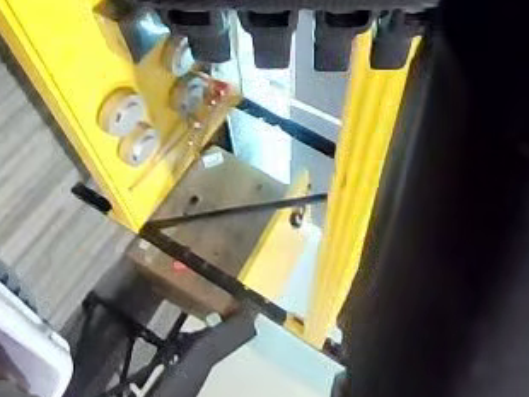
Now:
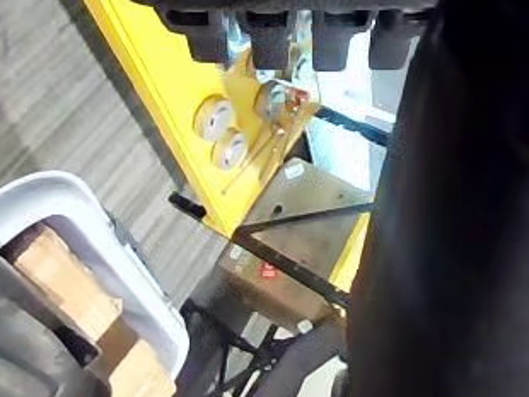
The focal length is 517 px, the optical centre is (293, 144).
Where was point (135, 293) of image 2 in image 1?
[5, 328]
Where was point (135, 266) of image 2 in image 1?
[4, 300]
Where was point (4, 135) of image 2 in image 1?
out of view
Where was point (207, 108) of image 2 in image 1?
[113, 102]
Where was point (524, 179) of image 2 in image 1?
on the gripper
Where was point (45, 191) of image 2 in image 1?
out of view
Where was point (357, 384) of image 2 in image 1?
on the gripper
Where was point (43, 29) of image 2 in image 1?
out of view
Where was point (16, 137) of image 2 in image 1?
out of view
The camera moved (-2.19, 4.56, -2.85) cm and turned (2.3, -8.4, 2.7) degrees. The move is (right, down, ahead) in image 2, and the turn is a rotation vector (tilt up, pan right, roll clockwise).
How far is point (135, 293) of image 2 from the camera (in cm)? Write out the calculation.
Match in image 1: (5, 328)
Lens distortion: small
With the camera's turn undone = (5, 328) rotated by (-2.3, 8.4, -2.7) degrees = (103, 350)
Disparity in y = 350 − 293 = 57 px
Pixels from centre = 350 − 144 = 206 px
Depth = (focal length × move down − pixels from centre × move ahead) / disparity = (517 × 4.56 − 206 × (-2.85)) / 57 = (2357.52 − (-587.1)) / 57 = 2944.62 / 57 = 51.7 cm
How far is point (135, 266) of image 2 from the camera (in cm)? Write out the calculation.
Match in image 1: (4, 300)
Lens distortion: small
With the camera's turn undone = (4, 300) rotated by (-2.3, 8.4, -2.7) degrees = (101, 323)
Disparity in y = 323 − 266 = 57 px
Pixels from centre = 323 − 144 = 179 px
Depth = (focal length × move down − pixels from centre × move ahead) / disparity = (517 × 4.56 − 179 × (-2.85)) / 57 = (2357.52 − (-510.15)) / 57 = 2867.67 / 57 = 50.3 cm
